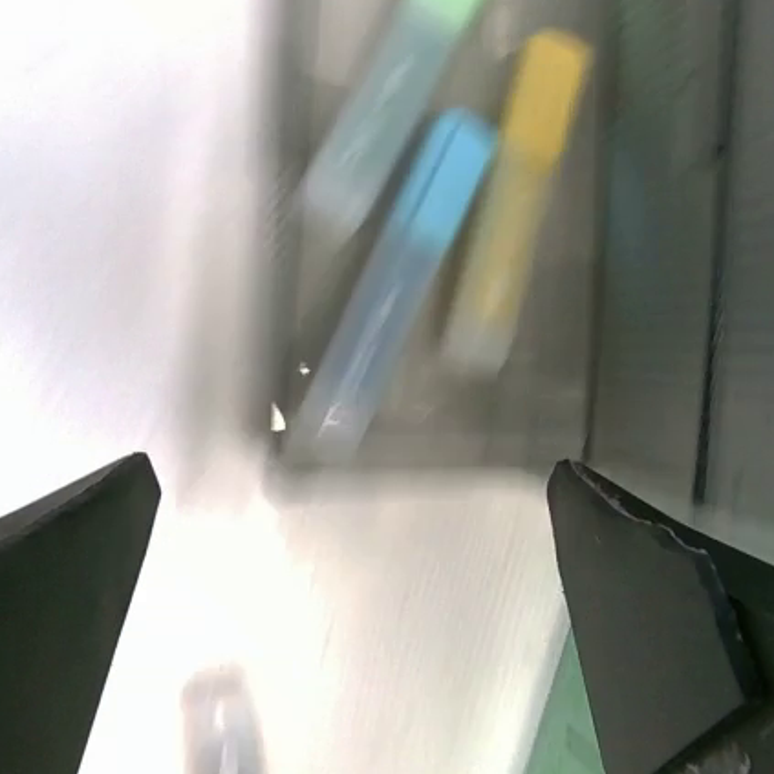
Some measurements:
- the blue highlighter from gripper fingertips: 12 centimetres
